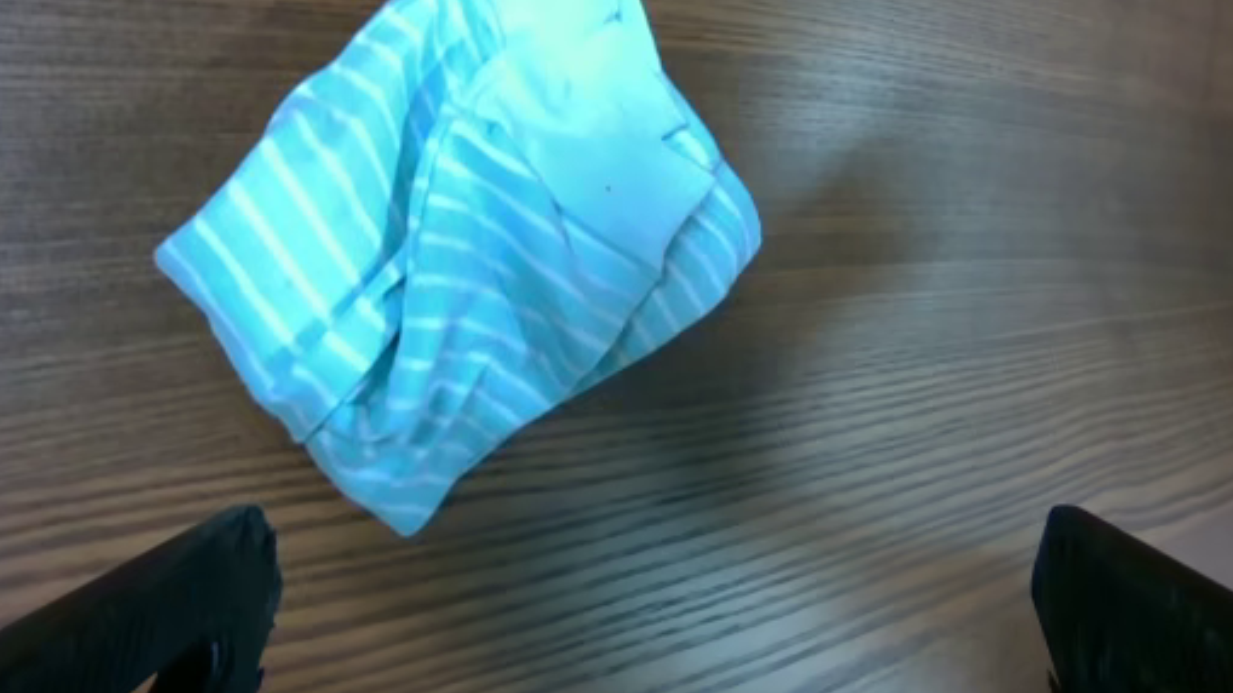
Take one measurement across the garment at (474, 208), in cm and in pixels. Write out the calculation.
Actual size: about 13.0 cm
Endpoints: (245, 381), (661, 68)
Size in pixels = sqrt((661 - 245)^2 + (381 - 68)^2) = 521 px
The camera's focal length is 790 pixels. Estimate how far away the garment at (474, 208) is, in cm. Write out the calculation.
Depth = focal length * actual size / size in pixels = 790 * 13.0 / 521 = 19.7 cm
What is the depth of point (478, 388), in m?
0.204
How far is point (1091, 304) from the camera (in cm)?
41.5
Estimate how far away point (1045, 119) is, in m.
0.377
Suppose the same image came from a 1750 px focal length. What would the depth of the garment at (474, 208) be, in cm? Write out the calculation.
Depth = focal length * actual size / size in pixels = 1750 * 13.0 / 521 = 43.7 cm
